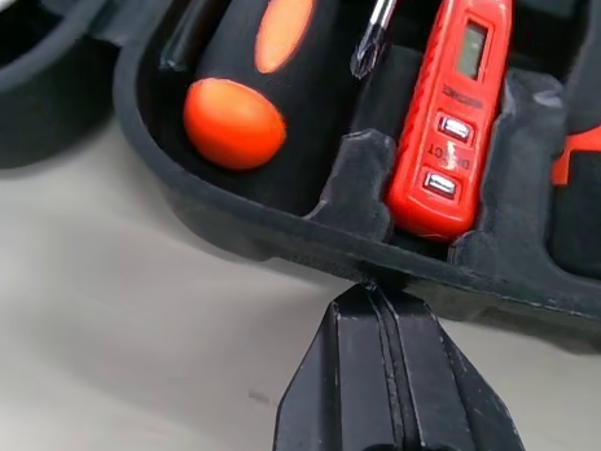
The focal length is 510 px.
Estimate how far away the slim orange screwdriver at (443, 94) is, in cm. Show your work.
Real size ≈ 1.8 cm
Endpoints: (414, 89), (497, 105)
Size in the image = √((497 − 414)² + (105 − 89)²) = 85 px
Distance from the camera = focal length × real size / size in the image = 510 × 1.8 / 85 = 10.8 cm
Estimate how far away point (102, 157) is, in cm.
11.3
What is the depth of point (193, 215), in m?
0.093
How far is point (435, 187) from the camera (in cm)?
10.2
